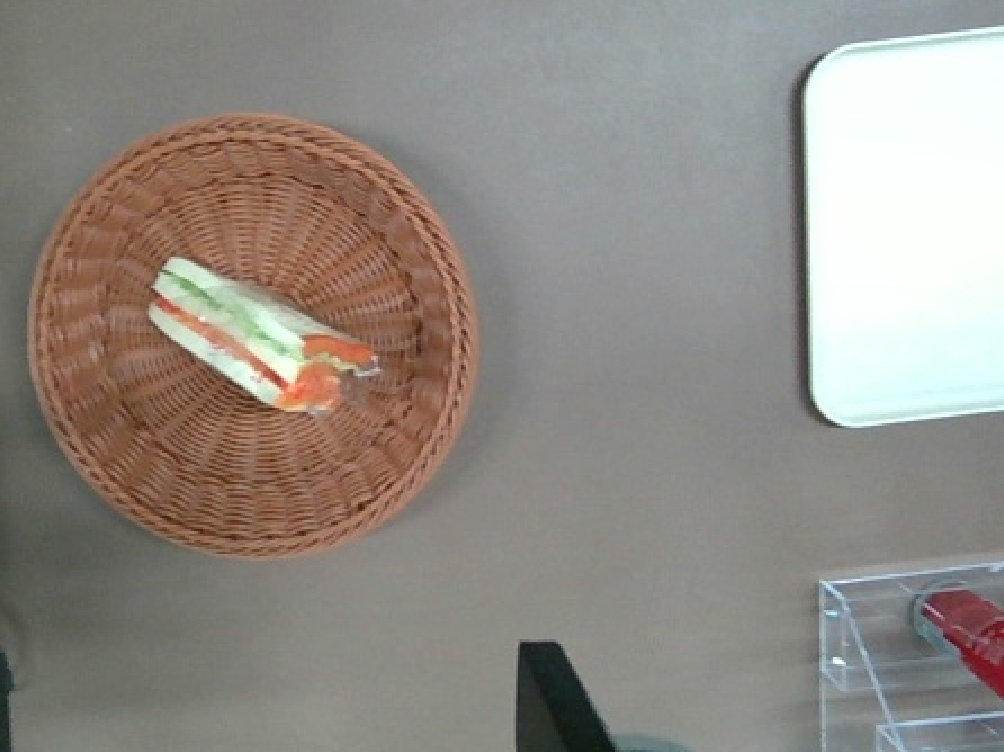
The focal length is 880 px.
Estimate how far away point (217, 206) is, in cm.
59.3
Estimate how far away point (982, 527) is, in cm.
65.0
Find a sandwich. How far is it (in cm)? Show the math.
Pixel: (262, 332)
Edge pixels: (237, 384), (280, 302)
Size in pixels = sqrt((280 - 237)^2 + (384 - 302)^2) = 93 px
True size: about 5.8 cm
Distance = focal length * true size / size in pixels = 880 * 5.8 / 93 = 54.9 cm
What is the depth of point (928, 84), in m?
0.587
